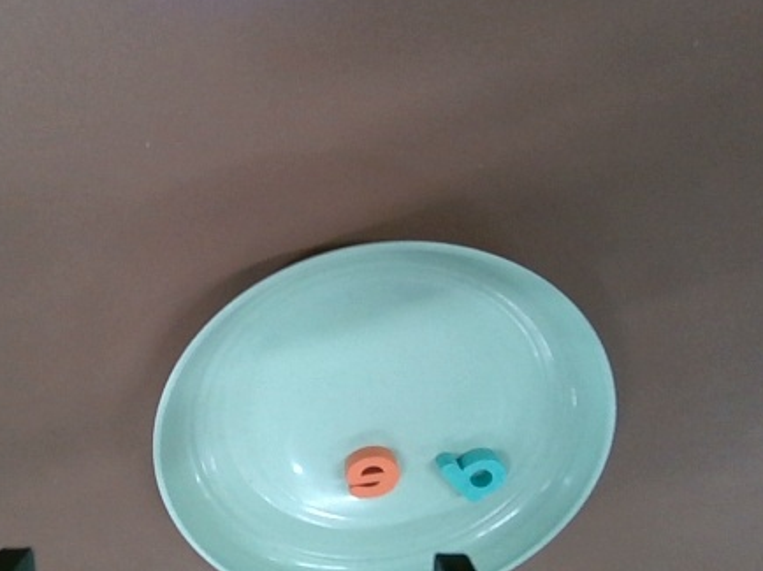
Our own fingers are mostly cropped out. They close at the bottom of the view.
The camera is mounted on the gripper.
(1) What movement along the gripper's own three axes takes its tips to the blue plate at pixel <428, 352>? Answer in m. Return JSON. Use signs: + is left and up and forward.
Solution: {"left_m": -0.074, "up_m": 0.031, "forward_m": 0.134}
